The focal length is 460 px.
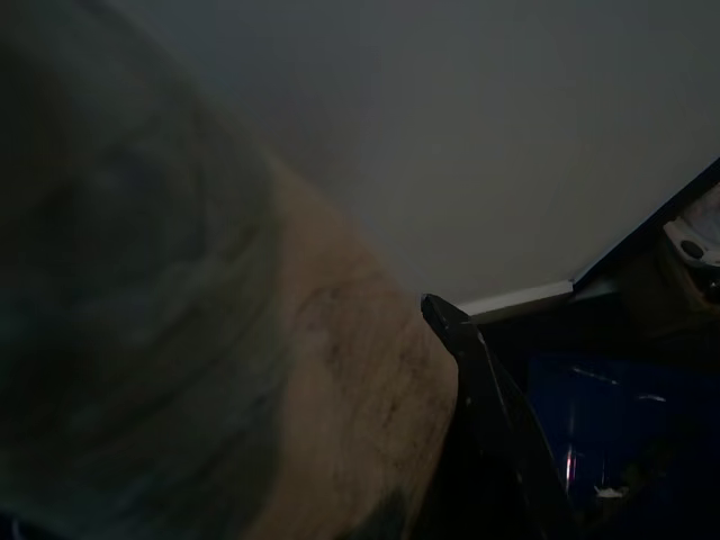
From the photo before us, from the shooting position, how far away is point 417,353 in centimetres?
6.5

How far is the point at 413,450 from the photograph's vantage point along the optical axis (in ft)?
0.201

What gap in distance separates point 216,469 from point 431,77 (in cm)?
21.5

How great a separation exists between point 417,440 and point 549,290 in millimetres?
735

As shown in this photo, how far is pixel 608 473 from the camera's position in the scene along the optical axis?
71.3cm

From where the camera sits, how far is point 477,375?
0.228ft

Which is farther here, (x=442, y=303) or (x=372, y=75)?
(x=372, y=75)

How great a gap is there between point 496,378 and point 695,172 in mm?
480

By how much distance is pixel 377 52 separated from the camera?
0.679 feet

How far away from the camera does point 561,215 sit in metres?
0.450

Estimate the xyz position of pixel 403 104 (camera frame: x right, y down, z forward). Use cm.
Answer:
(2.1, -8.7, 24.2)

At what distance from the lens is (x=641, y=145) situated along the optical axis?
0.355 metres

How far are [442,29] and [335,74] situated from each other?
0.052 meters

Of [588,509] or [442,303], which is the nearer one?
[442,303]

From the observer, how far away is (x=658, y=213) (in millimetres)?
507

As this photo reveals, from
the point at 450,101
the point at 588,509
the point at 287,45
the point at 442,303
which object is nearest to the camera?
the point at 442,303

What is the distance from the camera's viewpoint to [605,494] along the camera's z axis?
70.0 centimetres

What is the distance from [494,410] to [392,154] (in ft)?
0.771

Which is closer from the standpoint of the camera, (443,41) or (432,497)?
(432,497)

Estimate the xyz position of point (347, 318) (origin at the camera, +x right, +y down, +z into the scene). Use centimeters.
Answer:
(-0.2, 0.7, 6.3)

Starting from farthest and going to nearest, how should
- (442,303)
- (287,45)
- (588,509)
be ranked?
(588,509)
(287,45)
(442,303)

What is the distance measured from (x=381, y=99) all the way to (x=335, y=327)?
0.198 metres

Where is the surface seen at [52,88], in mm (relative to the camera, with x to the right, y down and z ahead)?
(-56, -33, 84)
